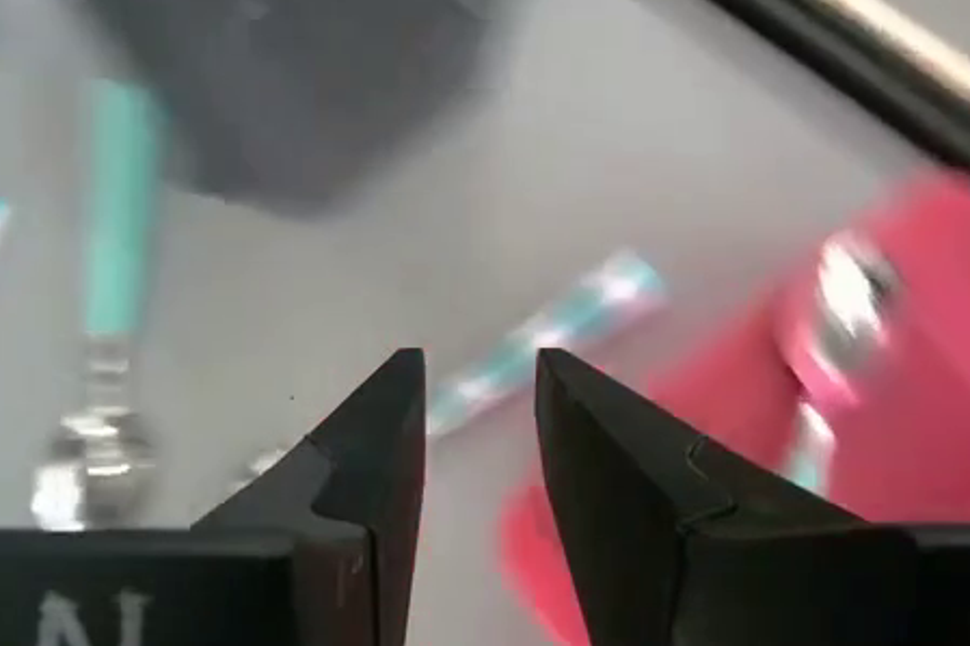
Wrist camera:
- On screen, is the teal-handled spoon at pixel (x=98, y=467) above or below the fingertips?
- Below
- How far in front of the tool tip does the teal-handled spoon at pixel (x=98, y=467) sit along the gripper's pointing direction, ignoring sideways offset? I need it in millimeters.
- ~137 millimeters
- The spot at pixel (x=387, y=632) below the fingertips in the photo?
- Yes
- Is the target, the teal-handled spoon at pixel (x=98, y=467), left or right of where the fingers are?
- Left
